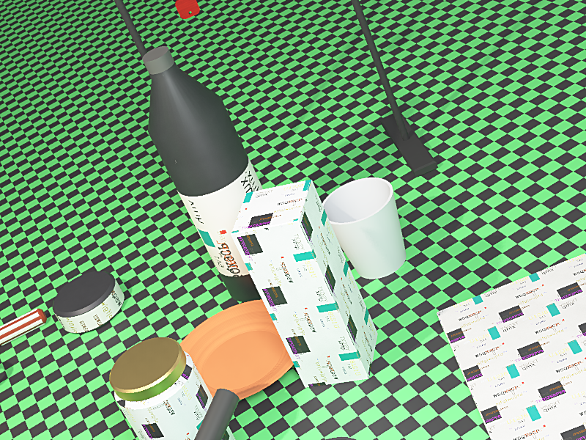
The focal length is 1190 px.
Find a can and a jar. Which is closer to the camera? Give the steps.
Can: pixel (88, 302), depth ≈ 144.7 cm
Jar: pixel (161, 391), depth ≈ 108.9 cm
Compare the depths: 108.9 < 144.7
Closer to the camera: jar
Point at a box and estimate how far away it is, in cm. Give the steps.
Position in the image: (306, 283)
Edges: (263, 189), (346, 381)
Span in the image = √((346 - 263)² + (381 - 189)²) = 209 px
Physical span ≈ 21.5 cm
Distance = focal length · physical span / span in the image = 1190 · 21.5 / 209 = 122.4 cm
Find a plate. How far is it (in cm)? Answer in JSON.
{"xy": [238, 350], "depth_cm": 131.3}
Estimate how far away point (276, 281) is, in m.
1.15
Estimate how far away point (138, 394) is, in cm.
108.7
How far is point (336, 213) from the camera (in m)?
1.34
